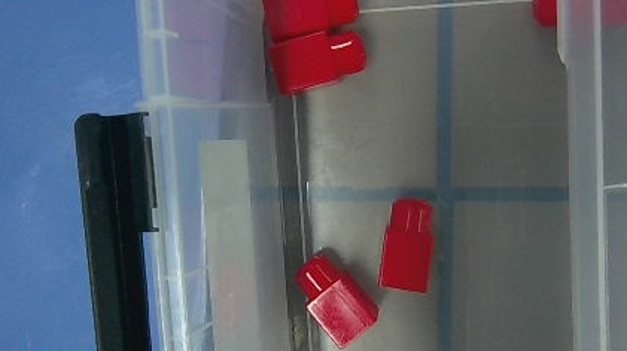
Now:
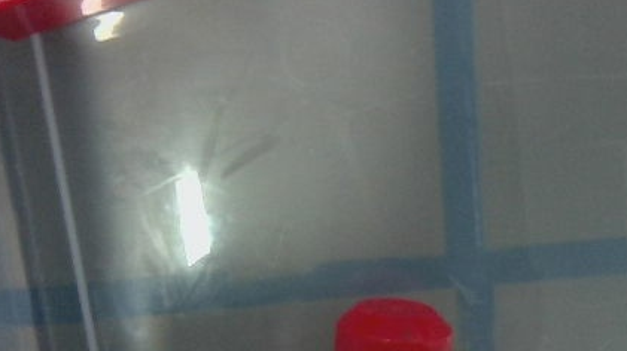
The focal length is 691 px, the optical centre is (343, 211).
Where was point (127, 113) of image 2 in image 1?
[322, 125]
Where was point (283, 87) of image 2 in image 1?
[380, 119]
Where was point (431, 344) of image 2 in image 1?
[424, 211]
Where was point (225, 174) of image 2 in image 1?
[355, 150]
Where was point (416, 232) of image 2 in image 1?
[425, 177]
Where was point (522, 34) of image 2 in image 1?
[470, 106]
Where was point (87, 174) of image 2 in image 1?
[306, 146]
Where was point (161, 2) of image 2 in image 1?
[339, 86]
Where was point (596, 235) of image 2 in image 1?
[495, 184]
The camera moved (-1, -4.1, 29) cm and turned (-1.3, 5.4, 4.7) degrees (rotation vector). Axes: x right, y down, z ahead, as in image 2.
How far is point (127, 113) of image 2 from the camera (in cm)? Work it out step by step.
In image 1: (322, 125)
Lens distortion: small
Corrected for the turn = (322, 125) rotated by (1.3, -5.4, -4.7) degrees = (249, 113)
Shift in x = 249 − 127 = 122 px
Pixels from centre = 249 − 343 = -94 px
Depth = (focal length × move right − pixels from centre × move ahead) ÷ shift = (691 × (-1) − (-94) × 29) ÷ 122 = (-691 − (-2726)) ÷ 122 = 2035 ÷ 122 = 16.7 cm
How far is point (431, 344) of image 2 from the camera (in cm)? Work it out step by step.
In image 1: (424, 211)
Lens distortion: small
Corrected for the turn = (424, 211) rotated by (1.3, -5.4, -4.7) degrees = (358, 191)
Shift in y = 191 − 344 = -153 px
Pixels from centre = 191 − 211 = -20 px
Depth = (focal length × move down − pixels from centre × move ahead) ÷ shift = (691 × (-4.1) − (-20) × 29) ÷ (-153) = (-2833.1 − (-580)) ÷ (-153) = -2253.1 ÷ (-153) = 14.7 cm
